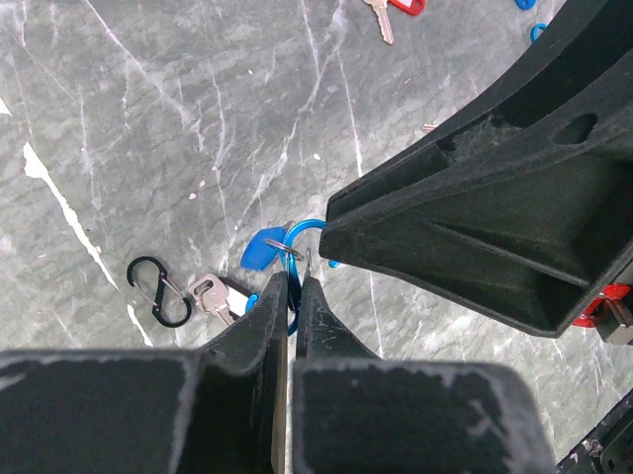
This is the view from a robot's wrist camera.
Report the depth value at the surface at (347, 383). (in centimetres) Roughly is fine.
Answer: 3
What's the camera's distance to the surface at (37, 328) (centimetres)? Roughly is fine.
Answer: 23
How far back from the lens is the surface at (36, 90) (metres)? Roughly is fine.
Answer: 0.23
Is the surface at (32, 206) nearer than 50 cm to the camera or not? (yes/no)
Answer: yes
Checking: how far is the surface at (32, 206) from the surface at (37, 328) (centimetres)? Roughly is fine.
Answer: 7
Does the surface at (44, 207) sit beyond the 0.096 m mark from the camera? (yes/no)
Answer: yes
